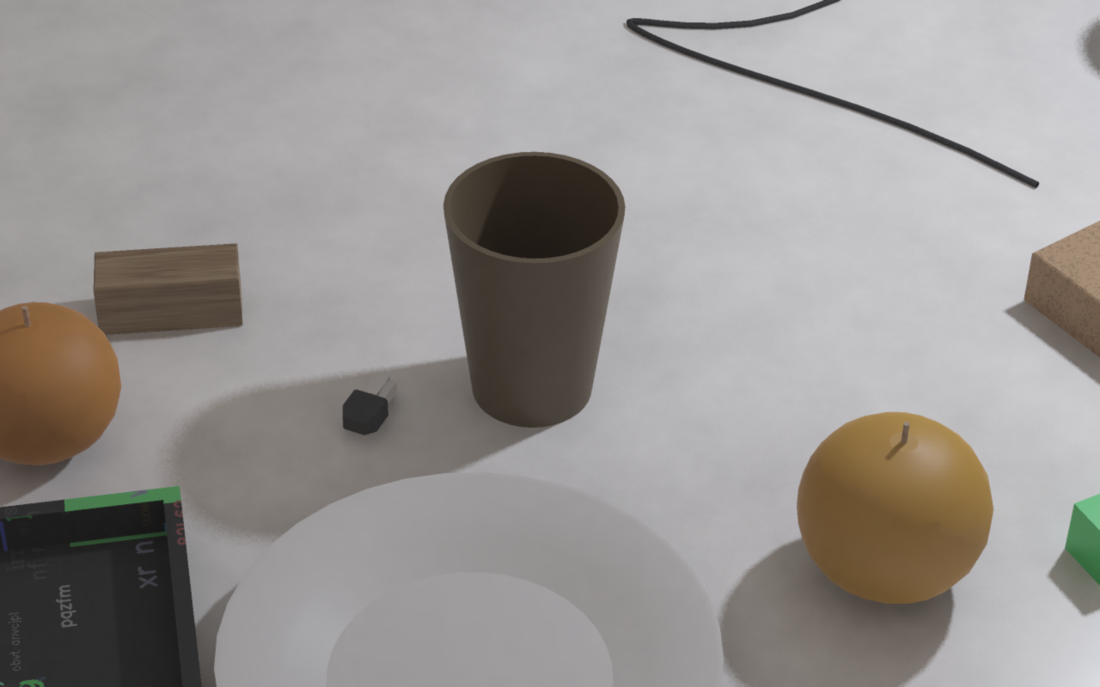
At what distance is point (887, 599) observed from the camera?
1047mm

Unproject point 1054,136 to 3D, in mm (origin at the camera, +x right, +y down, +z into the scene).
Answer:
(269, -110, 1333)

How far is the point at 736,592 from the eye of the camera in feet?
3.531

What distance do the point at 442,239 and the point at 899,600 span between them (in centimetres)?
33.2

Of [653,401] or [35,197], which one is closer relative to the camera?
[653,401]

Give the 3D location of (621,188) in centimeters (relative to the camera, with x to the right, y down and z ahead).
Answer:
(3.7, -8.0, 129.3)

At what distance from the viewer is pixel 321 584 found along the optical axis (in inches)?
41.78

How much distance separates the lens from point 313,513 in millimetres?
1080

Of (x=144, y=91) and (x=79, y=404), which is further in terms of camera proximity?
(x=144, y=91)

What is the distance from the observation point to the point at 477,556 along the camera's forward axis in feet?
3.548

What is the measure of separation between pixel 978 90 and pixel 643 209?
0.216 m

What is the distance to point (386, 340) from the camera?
1.199 metres

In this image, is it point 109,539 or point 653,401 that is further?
point 653,401

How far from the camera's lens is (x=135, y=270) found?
119.0cm

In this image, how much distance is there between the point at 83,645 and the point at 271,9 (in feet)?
1.598

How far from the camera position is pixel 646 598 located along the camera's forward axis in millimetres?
1055

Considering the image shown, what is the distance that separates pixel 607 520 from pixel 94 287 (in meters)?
0.279

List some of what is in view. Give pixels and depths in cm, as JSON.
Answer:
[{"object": "plug", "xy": [369, 405], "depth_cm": 114.6}, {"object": "cup", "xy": [533, 300], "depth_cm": 109.2}]
